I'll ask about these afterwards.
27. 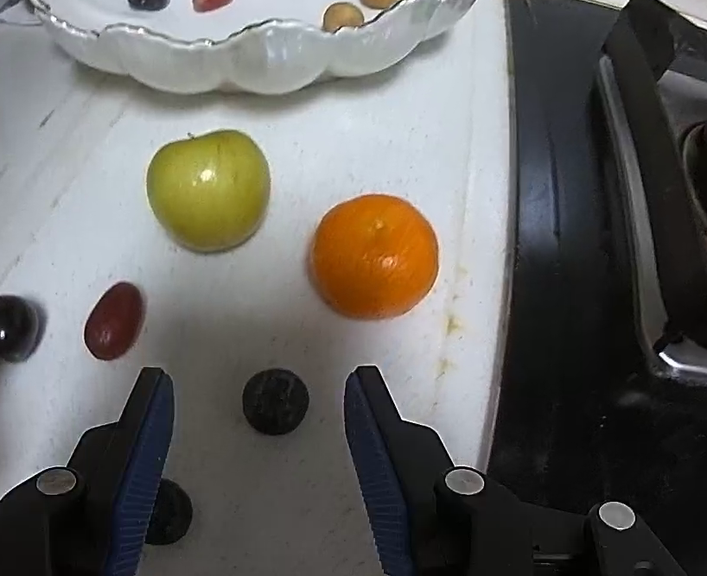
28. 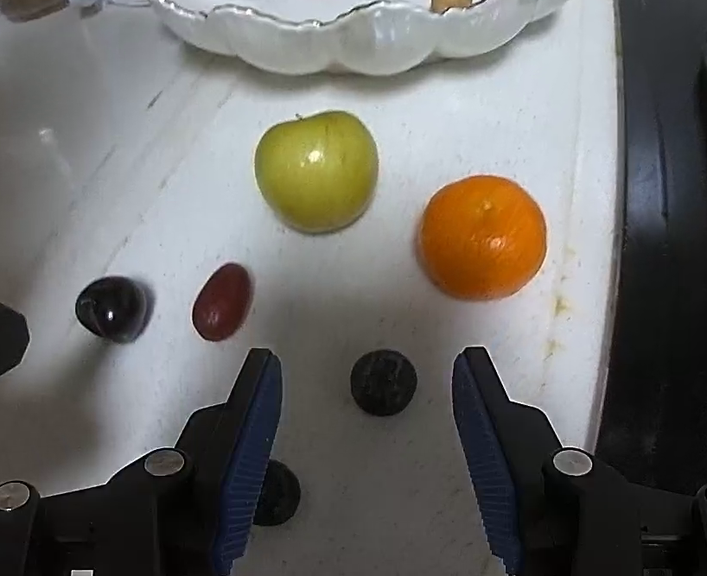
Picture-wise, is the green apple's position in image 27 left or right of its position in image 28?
left
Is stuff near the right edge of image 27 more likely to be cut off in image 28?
yes
